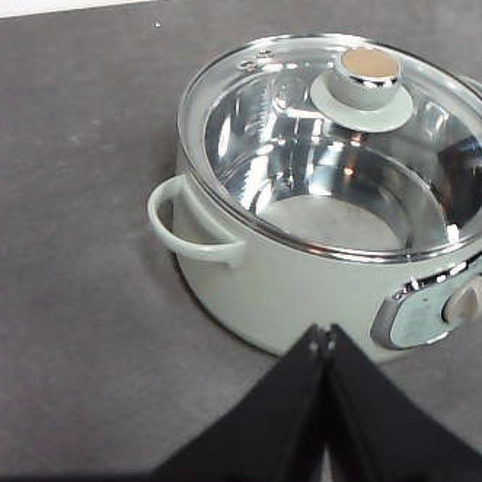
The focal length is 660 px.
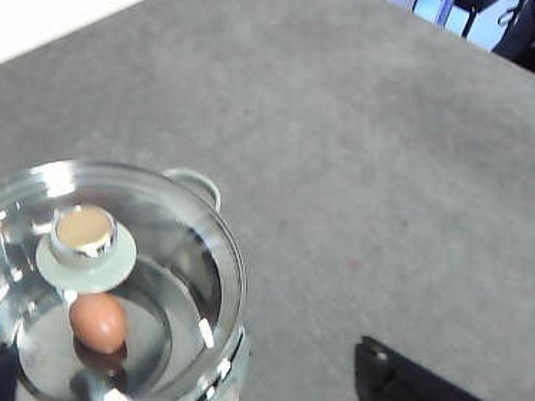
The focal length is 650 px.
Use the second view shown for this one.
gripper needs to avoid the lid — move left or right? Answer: Right
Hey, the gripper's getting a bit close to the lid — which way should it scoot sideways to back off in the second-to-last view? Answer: Left
